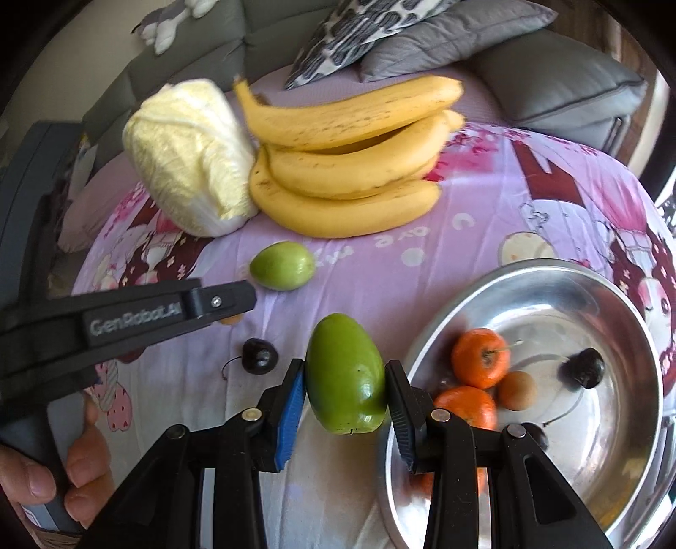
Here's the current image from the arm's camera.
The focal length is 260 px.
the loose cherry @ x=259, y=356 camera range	17.6cm
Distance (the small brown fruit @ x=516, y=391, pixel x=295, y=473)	15.3cm
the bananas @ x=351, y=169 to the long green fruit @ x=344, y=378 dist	14.9cm
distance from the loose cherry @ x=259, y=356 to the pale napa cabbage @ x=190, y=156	15.7cm
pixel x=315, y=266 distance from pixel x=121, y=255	34.4cm
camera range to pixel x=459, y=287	17.3cm
